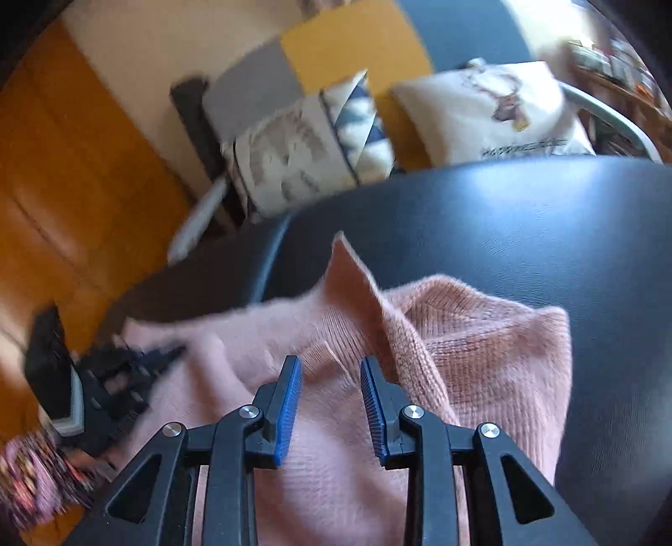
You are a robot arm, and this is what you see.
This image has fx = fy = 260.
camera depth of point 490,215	19.0 centimeters
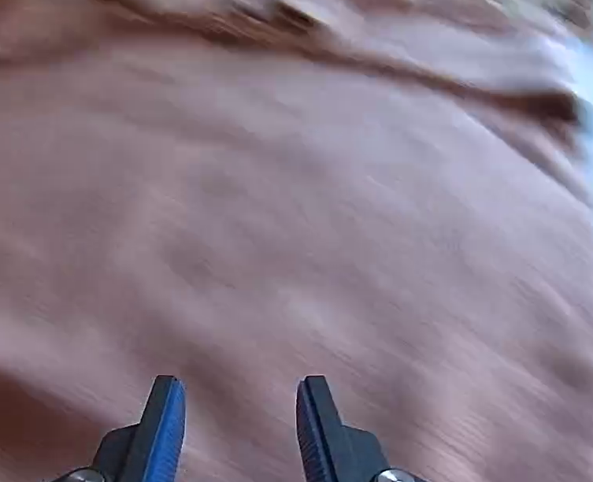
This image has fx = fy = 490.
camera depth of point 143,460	8.0 centimeters
